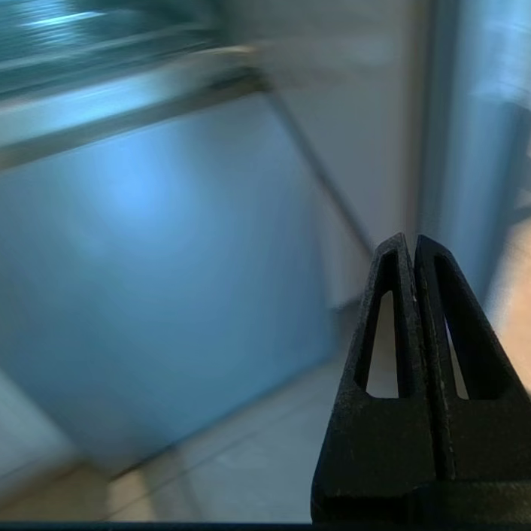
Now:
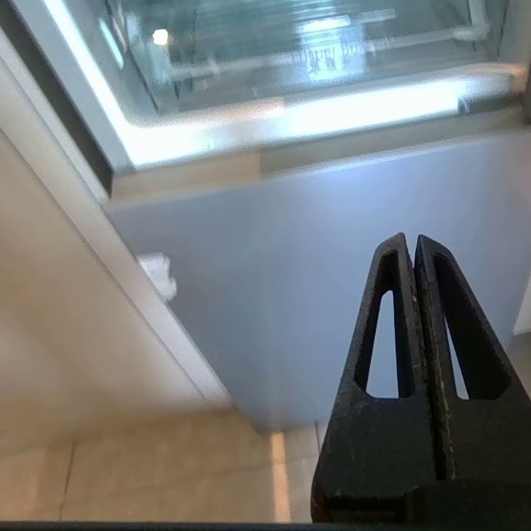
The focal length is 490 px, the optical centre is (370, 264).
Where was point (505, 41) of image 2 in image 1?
[231, 30]
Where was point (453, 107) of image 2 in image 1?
[200, 85]
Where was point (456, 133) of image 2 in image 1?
[208, 103]
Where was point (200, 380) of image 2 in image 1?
[27, 433]
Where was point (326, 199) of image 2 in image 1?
[100, 181]
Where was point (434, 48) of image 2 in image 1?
[169, 41]
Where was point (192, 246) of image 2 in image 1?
out of view
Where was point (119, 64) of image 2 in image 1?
out of view
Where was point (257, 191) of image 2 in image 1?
[24, 181]
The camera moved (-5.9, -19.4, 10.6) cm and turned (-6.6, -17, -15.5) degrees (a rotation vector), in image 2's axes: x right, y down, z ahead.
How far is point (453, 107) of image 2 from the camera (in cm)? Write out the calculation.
Same point in image 1: (200, 85)
Lens distortion: small
Corrected for the turn = (200, 85) rotated by (6.6, 17, 15.5) degrees = (407, 7)
Parallax in y = 7 − 107 = -100 px
Pixels from centre = 7 − 264 = -257 px
Depth = (focal length × move down − pixels from centre × move ahead) ÷ parallax = (490 × (-19.4) − (-257) × 10.6) ÷ (-100) = (-9506 − (-2724.2)) ÷ (-100) = -6781.8 ÷ (-100) = 67.8 cm
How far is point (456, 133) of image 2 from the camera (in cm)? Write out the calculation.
Same point in image 1: (208, 103)
Lens distortion: small
Corrected for the turn = (208, 103) rotated by (6.6, 17, 15.5) degrees = (410, 27)
Parallax in y = 27 − 133 = -106 px
Pixels from centre = 27 − 264 = -237 px
Depth = (focal length × move down − pixels from centre × move ahead) ÷ parallax = (490 × (-19.4) − (-237) × 10.6) ÷ (-106) = (-9506 − (-2512.2)) ÷ (-106) = -6993.8 ÷ (-106) = 66.0 cm
